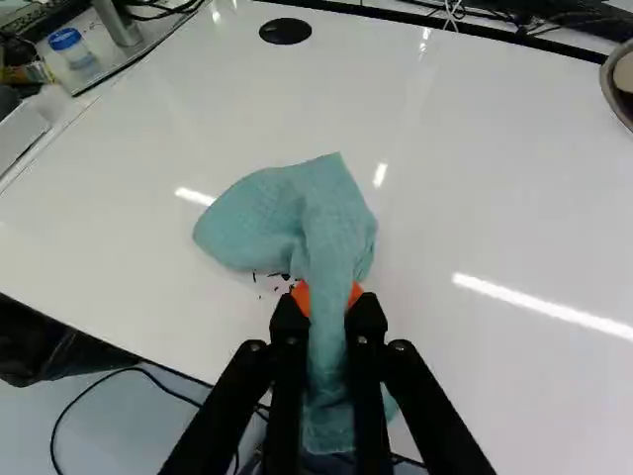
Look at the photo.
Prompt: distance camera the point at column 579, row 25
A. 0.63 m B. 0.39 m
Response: B

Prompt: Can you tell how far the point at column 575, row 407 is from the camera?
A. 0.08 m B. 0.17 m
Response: B

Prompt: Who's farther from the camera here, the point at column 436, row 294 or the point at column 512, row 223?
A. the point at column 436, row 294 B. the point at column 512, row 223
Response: B

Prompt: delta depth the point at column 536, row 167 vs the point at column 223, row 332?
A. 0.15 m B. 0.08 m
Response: B

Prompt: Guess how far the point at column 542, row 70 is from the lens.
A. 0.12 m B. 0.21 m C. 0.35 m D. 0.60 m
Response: C

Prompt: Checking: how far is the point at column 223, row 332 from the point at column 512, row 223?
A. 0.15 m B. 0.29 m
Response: B

